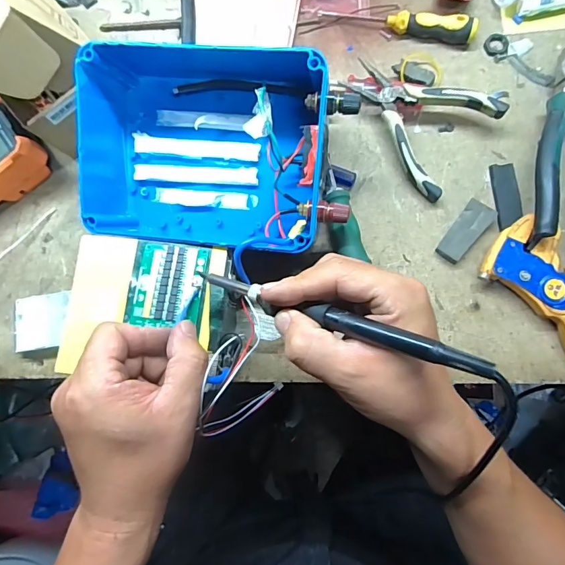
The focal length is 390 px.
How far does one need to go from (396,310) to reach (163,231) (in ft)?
0.86

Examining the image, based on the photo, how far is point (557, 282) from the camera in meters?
0.32

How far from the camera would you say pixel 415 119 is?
0.39 meters

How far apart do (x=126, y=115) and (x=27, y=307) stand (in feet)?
0.69

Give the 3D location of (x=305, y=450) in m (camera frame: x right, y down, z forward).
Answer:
(0.064, 0.449, 1.038)

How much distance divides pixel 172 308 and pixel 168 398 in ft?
0.28

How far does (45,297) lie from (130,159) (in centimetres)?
15.8

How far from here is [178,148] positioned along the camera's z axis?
1.271 feet

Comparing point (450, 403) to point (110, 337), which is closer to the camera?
point (450, 403)

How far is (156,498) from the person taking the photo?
25.3cm

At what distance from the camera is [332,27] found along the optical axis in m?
0.42

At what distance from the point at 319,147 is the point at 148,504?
274 mm

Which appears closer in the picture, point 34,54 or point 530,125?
point 34,54

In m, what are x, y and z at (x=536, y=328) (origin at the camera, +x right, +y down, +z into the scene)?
(0.224, 0.041, 0.335)

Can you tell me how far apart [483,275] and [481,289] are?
1.9 centimetres

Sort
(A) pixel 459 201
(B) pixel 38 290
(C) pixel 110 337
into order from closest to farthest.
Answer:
(C) pixel 110 337, (A) pixel 459 201, (B) pixel 38 290

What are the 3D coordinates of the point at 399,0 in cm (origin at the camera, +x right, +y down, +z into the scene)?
(12.5, -29.6, 41.8)

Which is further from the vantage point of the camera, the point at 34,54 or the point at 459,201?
the point at 459,201

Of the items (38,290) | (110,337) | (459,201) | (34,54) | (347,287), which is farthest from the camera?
(38,290)

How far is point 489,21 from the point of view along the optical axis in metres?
0.40

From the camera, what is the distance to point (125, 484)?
0.24 m

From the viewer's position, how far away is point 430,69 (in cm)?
39.4

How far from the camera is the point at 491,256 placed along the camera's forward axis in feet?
1.09
